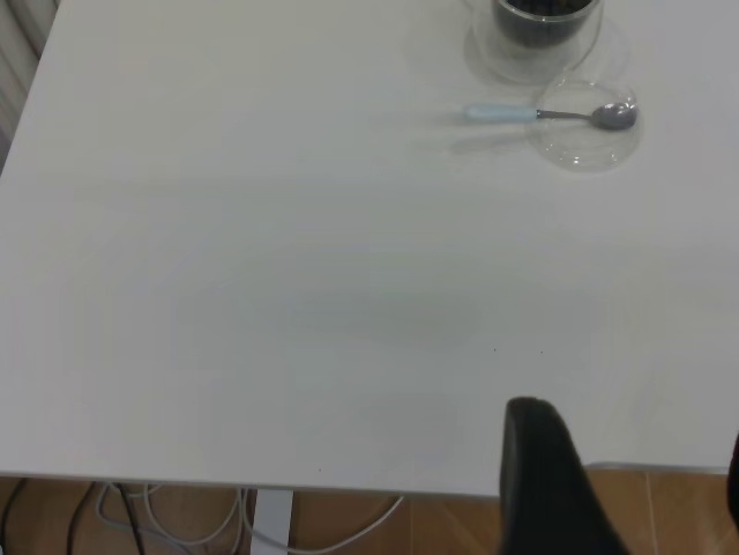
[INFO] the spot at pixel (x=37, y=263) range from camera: 52.4 centimetres
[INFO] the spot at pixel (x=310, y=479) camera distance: 45.4 centimetres
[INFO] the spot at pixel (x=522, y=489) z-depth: 9.4 centimetres
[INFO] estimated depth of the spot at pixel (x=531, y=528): 8.5 centimetres
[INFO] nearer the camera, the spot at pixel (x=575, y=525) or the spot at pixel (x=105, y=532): The spot at pixel (x=575, y=525)
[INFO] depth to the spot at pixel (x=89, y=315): 50.7 centimetres
